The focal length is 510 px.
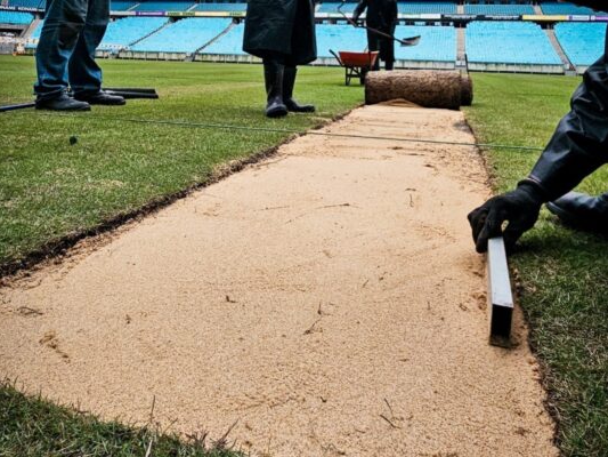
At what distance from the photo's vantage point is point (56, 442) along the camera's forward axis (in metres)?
0.73

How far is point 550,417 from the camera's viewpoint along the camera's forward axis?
0.83 meters

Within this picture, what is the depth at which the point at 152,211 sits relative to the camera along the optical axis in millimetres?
1821

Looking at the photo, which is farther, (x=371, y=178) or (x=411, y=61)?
(x=411, y=61)

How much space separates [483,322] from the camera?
114cm

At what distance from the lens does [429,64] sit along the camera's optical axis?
25.6 meters

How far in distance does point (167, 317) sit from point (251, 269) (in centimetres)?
32

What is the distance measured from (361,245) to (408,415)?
803mm

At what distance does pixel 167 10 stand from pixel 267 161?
39.1 meters

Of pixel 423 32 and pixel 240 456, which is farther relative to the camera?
pixel 423 32

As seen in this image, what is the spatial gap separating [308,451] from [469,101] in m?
6.29

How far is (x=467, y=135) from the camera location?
12.9 ft

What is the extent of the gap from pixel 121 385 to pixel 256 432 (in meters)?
0.27

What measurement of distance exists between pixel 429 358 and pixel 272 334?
1.08 feet

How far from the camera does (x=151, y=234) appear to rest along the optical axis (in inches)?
63.6

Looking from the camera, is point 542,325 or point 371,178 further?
point 371,178

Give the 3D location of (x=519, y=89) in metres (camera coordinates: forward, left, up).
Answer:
(10.50, -4.50, 2.89)

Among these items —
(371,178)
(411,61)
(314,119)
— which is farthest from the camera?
(411,61)

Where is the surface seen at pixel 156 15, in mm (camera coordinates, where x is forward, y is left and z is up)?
(36307, 10389, 15033)

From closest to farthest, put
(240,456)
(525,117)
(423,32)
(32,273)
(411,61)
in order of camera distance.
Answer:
(240,456)
(32,273)
(525,117)
(411,61)
(423,32)

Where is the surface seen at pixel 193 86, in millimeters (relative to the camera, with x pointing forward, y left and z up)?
(7962, 1716, 2205)

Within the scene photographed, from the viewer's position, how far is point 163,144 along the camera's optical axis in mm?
2857

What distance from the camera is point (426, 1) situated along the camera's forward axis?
34.0 m
